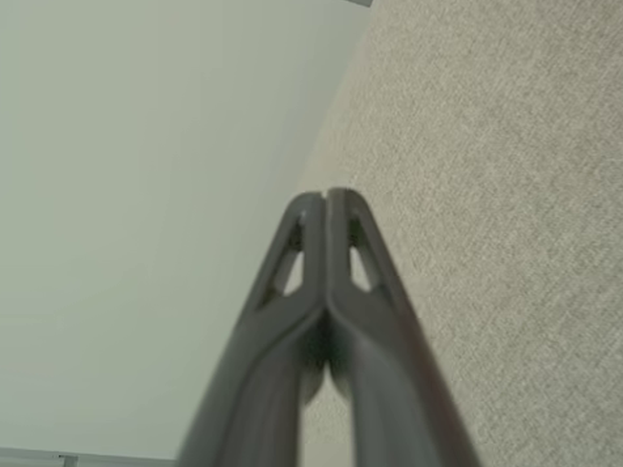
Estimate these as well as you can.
Input: What's the camera's distance to the point at (279, 151)? In inches, please. Answer in JSON.
Output: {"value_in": 34.4}
Input: What's the camera's distance to the point at (37, 466)? In inches, please. Answer in JSON.
Output: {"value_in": 48.4}
Input: What's the camera's distance to the point at (15, 385)? In inches, please. Answer in JSON.
Output: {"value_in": 43.3}
Input: What's the camera's distance to the point at (598, 156)? In inches, please. Answer in JSON.
Output: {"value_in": 7.9}
Input: What's the camera's distance to the point at (414, 25)? In inches, please. Answer in JSON.
Output: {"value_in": 13.4}
Input: What's the camera's distance to the point at (101, 189)? In inches, please. Answer in JSON.
Output: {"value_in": 34.5}
Input: Distance between the point at (37, 466) and the point at (598, 156) please
In inches, please. Answer in JSON.
Output: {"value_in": 50.1}
